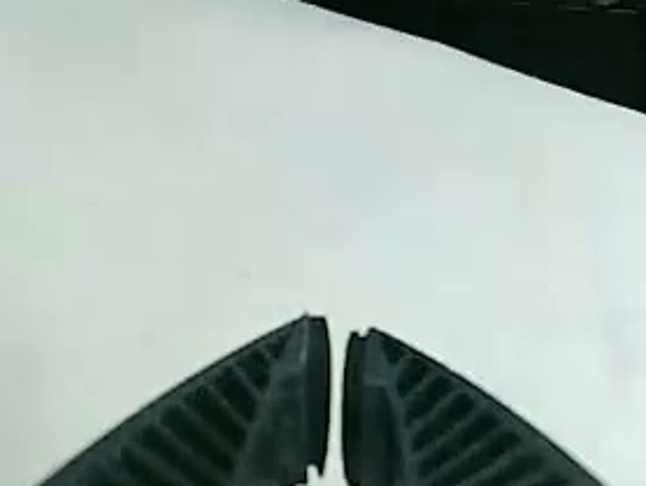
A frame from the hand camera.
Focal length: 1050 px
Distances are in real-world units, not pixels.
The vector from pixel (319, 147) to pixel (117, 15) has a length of 9.9 cm.
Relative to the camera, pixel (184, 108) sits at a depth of 37.9 cm.
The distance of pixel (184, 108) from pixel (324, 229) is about 7.1 cm.
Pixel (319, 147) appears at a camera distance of 37.4 cm.
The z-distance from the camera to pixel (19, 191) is 35.1 cm.
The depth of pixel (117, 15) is 40.3 cm.
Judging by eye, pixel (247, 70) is 39.3 cm from the camera.
